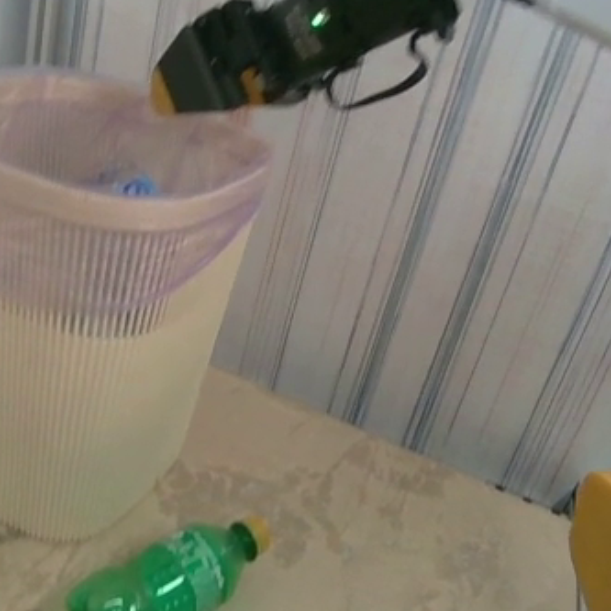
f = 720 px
Would the part of the bin at (x=65, y=298) be in the half of this photo touching the neighbouring image if the neighbour went on the left?
yes
In a left-to-right mirrored copy of this picture, which half holds the part of the bin at (x=65, y=298): right or left?
right
